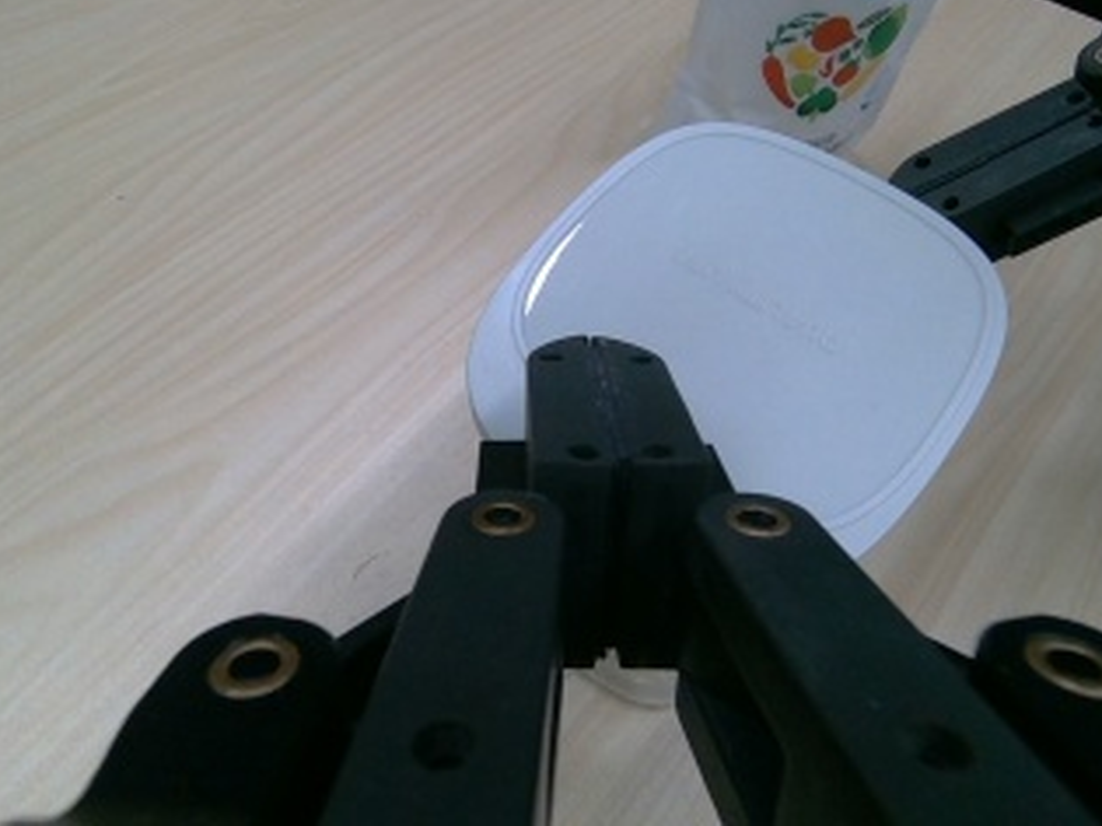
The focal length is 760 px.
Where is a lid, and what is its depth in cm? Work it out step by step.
Location: (774, 309)
Opposite edges: (526, 253), (979, 396)
Span in pixels = sqrt((979 - 526)**2 + (396 - 253)**2) = 475 px
Real span ~ 7.5 cm
Distance = focal length * real span / span in pixels = 760 * 7.5 / 475 = 12.0 cm
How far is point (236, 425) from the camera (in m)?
0.244
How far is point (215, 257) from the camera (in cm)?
28.2
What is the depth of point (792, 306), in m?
0.121
